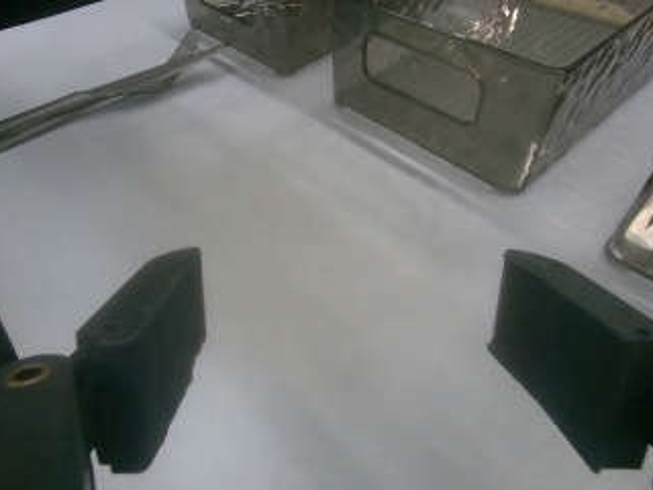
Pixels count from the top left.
Ranking the point at x=396, y=50 and the point at x=160, y=470 by depth, the farther comes out as the point at x=396, y=50.
Ranking the point at x=70, y=344 and the point at x=507, y=125 by depth, the farther comes out as the point at x=507, y=125.
Ranking the point at x=460, y=427 and the point at x=507, y=325 by depth, the farther comes out as the point at x=460, y=427.
The camera depth at the point at x=513, y=337 is 0.098 m.
Straight-line distance, the point at x=507, y=125 to the point at x=396, y=50: 0.077 m.
